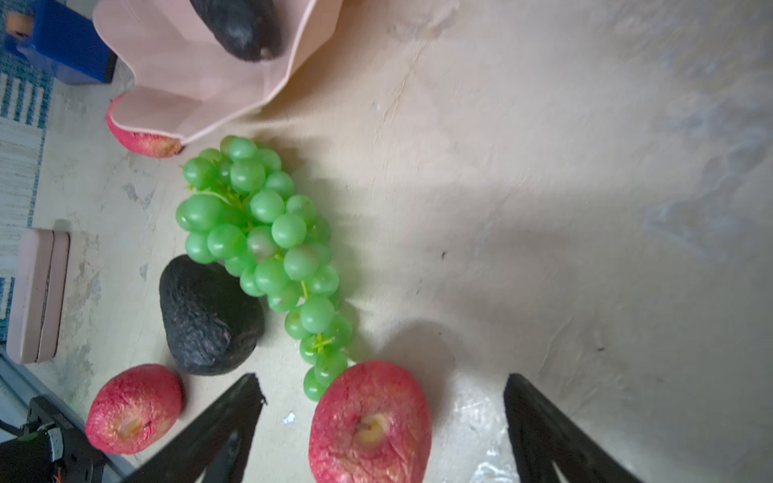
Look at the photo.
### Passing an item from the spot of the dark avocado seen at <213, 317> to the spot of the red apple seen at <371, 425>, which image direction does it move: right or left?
right

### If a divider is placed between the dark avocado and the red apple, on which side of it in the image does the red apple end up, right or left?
right

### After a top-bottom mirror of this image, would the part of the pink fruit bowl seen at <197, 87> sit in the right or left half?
left

